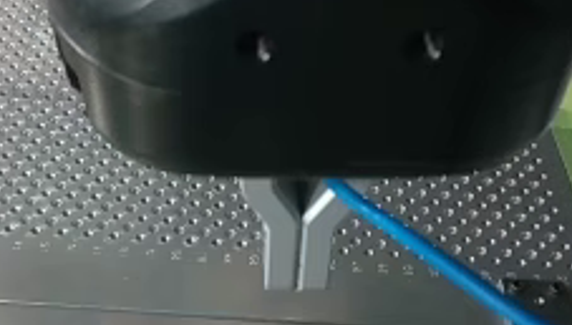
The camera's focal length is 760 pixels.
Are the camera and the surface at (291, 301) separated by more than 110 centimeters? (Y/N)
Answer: N
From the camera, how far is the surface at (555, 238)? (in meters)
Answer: 0.634 meters
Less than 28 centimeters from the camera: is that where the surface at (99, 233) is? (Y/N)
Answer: N
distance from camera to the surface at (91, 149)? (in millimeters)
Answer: 650 millimeters
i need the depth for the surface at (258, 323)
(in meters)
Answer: 0.538 meters
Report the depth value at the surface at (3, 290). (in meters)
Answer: 0.534 meters
